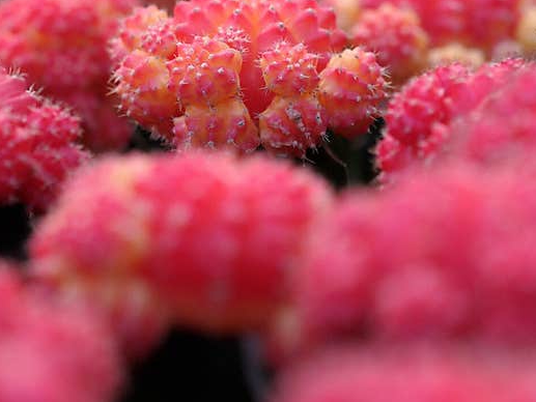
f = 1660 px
How far apart, point to point, are the cactus cluster at (246, 73) and the red cactus at (483, 261)? Answer in centimeters.

9.9

Depth to the red cactus at (483, 261), please. Answer in centimeters.

21.2

